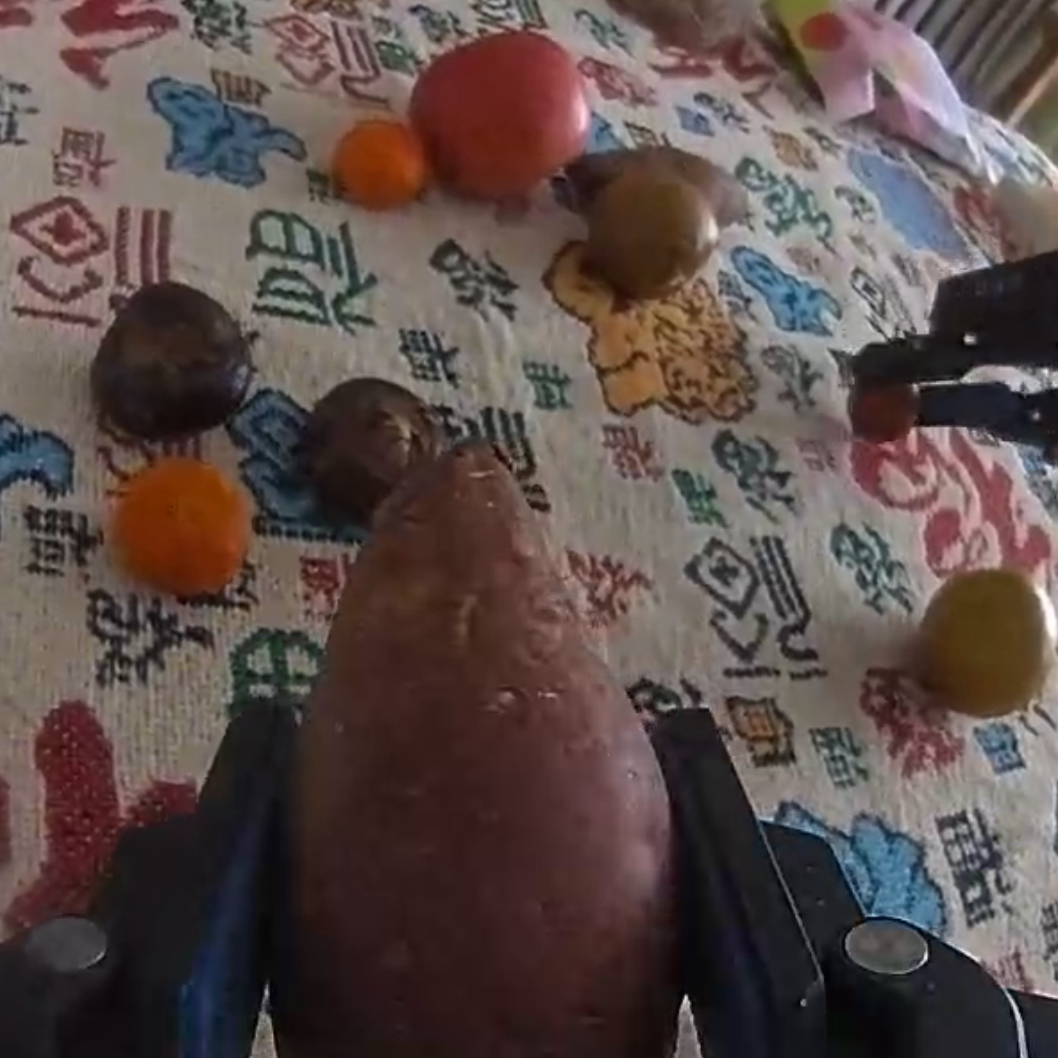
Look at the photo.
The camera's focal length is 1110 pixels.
How far into the scene is the sweet potato near (476, 958), counting from the camera in mm?
Answer: About 85 millimeters
Ranking the yellow-green fruit near (992, 628) and the dark brown fruit near (168, 361) by distance from the camera, which comes out farther?
Answer: The yellow-green fruit
How wide is the dark brown fruit near (168, 361), for grasping purposes in mm?
Answer: About 41 millimeters
